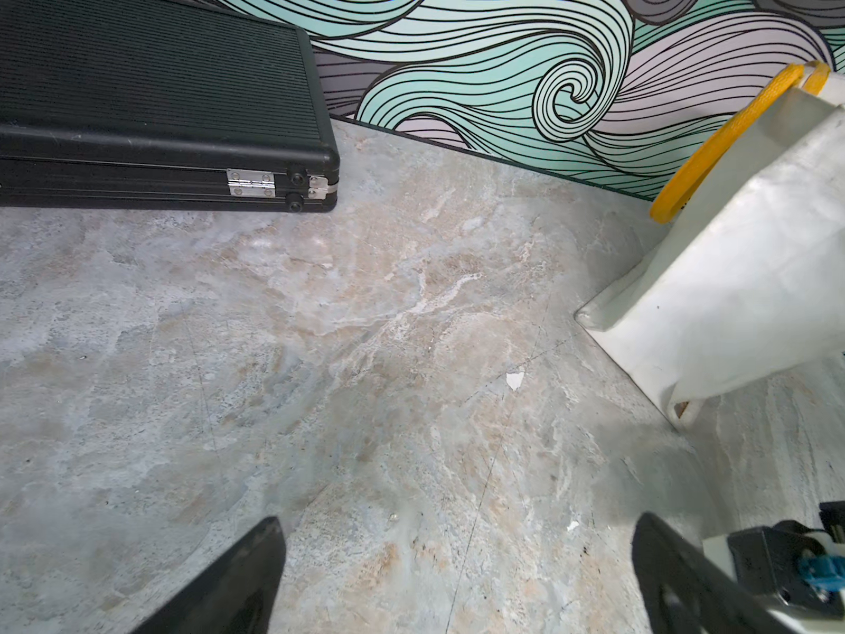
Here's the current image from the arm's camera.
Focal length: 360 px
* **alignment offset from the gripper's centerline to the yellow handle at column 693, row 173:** 20.4 cm right; 5.8 cm up
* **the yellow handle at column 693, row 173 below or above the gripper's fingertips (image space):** above
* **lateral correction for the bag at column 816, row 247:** 24.9 cm right
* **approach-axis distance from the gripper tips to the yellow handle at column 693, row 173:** 26.9 cm
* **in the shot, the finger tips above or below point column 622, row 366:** below
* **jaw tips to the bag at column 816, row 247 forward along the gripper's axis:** 18.1 cm
